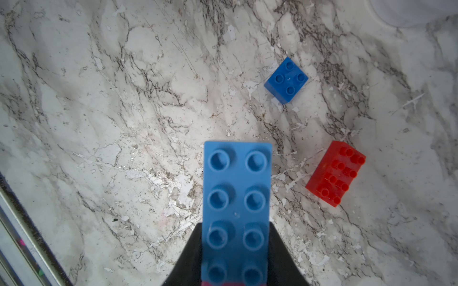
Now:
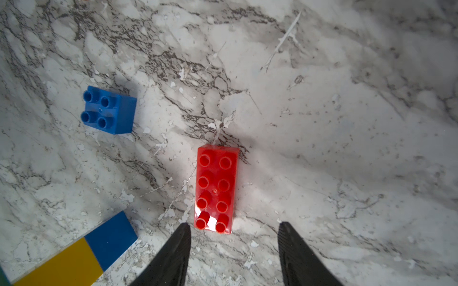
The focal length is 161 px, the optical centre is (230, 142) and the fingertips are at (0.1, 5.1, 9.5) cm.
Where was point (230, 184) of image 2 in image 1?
[354, 175]
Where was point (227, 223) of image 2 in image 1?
[339, 199]
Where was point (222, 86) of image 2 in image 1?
[362, 109]
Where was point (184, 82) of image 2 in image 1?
[339, 92]
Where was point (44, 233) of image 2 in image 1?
[148, 146]
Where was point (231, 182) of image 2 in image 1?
[356, 175]
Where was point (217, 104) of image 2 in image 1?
[353, 118]
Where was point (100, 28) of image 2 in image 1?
[299, 16]
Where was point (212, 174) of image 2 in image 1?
[348, 163]
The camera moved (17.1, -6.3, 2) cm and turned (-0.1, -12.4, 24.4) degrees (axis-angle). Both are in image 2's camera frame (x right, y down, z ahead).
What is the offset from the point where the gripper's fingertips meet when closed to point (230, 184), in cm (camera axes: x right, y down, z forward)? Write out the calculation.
Match in image 1: (354, 175)
Lens distortion: small
With the camera's turn undone = (354, 175) rotated by (0.1, 12.4, -24.4) degrees = (425, 107)
Parallax in x = 425 - 230 = 195 px
Pixels from centre = 425 - 230 = 195 px
Depth = (focal length * move right - pixels from centre * move ahead) / parallax = (161 * 17.1 - 195 * 2) / 195 = (2753.1 - 390) / 195 = 2363.1 / 195 = 12.1 cm
Right of the camera: about 0.0 cm
Down from the camera: about 3.0 cm
From the fingertips = (right, down, depth) - fingertips = (0.0, 3.0, 12.1) - (0.1, 5.1, 9.5) = (-0.1, -2.1, 2.6) cm
Between the fingers? no
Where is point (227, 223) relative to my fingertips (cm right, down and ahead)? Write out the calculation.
Match in image 1: (339, 199)
Lens distortion: small
With the camera's turn undone = (339, 199) rotated by (0.1, 12.4, -24.4) degrees = (417, 142)
Parallax in x = 417 - 227 = 190 px
Pixels from centre = 417 - 230 = 187 px
Depth = (focal length * move right - pixels from centre * move ahead) / parallax = (161 * 17.1 - 187 * 2) / 190 = (2753.1 - 374) / 190 = 2379.1 / 190 = 12.5 cm
Right of the camera: about -0.2 cm
Down from the camera: about 5.9 cm
From the fingertips = (right, down, depth) - fingertips = (-0.2, 5.9, 12.5) - (0.1, 5.1, 9.5) = (-0.3, 0.8, 3.0) cm
Between the fingers? no
